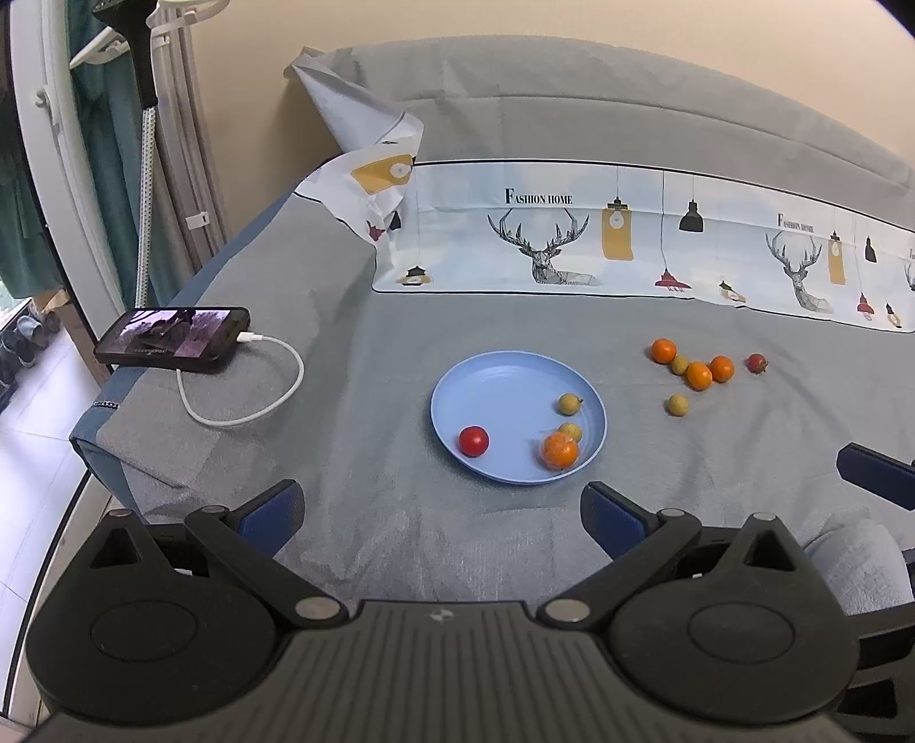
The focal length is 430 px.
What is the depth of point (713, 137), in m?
0.612
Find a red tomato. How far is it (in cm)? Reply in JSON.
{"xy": [474, 439], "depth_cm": 43.3}
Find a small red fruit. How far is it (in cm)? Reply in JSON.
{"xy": [758, 362], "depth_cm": 52.8}
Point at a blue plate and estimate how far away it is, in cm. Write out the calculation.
Pixel: (506, 393)
Edge pixels: (432, 417), (605, 417)
Apparent size = 605 - 432 = 173 px
Physical size ~ 19.6 cm
Depth = focal length * physical size / apparent size = 430 * 19.6 / 173 = 48.7 cm
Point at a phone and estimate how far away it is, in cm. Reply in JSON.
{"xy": [189, 339], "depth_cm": 32.1}
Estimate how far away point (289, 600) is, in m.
0.061
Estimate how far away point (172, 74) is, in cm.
61.6
